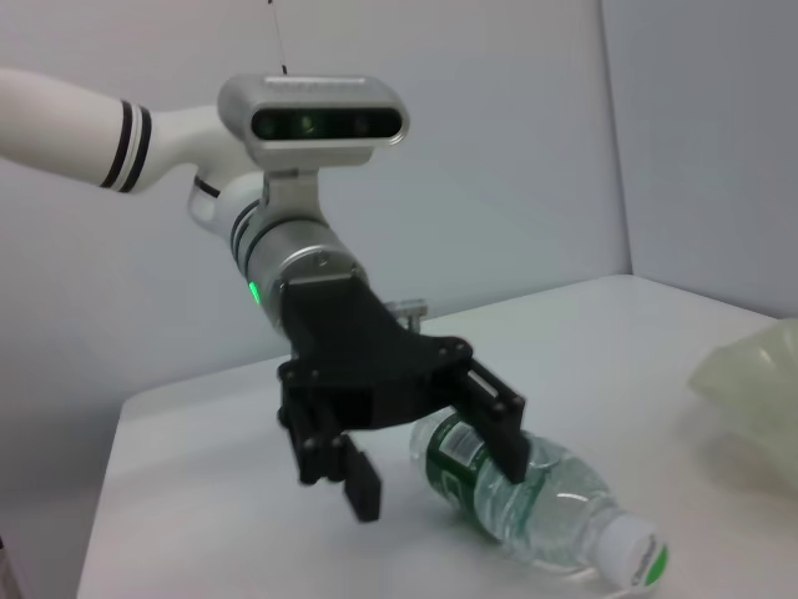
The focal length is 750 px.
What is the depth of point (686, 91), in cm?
74.2
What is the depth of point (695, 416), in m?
0.541
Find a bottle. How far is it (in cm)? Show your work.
Pixel: (561, 521)
Edges: (503, 544), (574, 455)
Size in pixels = sqrt((574 - 503)^2 + (544 - 455)^2) = 114 px
True size: about 6.0 cm
Distance = focal length * true size / size in pixels = 750 * 6.0 / 114 = 39.5 cm
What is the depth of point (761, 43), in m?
0.637
